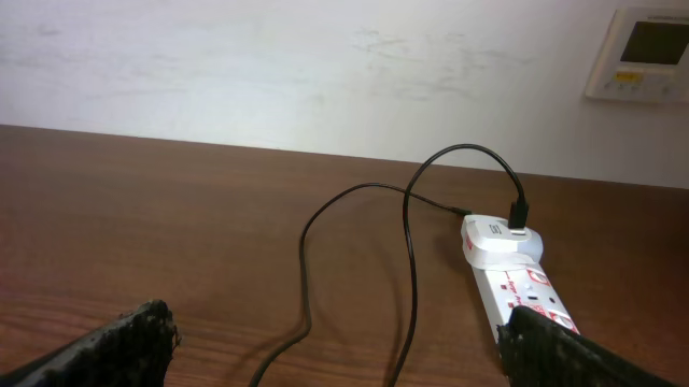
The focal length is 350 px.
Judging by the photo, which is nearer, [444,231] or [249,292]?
[249,292]

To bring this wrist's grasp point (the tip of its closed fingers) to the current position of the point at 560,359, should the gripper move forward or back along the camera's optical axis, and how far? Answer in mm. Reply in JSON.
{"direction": "back", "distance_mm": 23}

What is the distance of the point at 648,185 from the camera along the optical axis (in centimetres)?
61.1

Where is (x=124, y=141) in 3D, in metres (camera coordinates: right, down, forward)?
(-0.396, -0.093, 0.633)

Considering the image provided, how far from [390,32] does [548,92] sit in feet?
0.890

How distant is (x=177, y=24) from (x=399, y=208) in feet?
1.488

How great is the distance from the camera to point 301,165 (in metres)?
0.589

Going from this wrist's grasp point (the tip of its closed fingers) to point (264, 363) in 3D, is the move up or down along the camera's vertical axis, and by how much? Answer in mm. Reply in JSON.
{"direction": "down", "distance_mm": 97}

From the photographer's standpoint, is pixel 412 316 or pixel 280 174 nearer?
pixel 412 316

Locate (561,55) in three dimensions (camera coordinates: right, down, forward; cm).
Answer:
(33.6, -20.9, 52.8)

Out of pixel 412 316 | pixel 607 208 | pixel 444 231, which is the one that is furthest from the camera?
pixel 607 208

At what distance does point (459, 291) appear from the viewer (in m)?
0.353

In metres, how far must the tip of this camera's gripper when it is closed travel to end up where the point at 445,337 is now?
0.243

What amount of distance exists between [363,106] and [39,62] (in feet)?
1.851

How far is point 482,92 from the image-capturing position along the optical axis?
1.852 ft

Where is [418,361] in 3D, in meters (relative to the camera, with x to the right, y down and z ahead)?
(0.062, 0.136, 0.278)

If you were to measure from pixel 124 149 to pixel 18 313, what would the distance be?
0.367m

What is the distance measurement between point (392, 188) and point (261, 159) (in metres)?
0.231

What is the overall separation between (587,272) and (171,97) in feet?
2.185

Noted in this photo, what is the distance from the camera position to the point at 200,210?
452 millimetres

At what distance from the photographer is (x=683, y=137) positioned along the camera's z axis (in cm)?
57.0

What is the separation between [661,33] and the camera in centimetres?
49.4

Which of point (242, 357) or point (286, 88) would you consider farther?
point (286, 88)

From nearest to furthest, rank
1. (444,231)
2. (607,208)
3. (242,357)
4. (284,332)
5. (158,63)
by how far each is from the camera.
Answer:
(242,357), (284,332), (444,231), (607,208), (158,63)

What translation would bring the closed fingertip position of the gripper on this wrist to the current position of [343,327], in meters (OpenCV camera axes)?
(0.002, 0.083, 0.209)

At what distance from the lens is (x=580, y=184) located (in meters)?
0.596

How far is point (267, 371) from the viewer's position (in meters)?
0.263
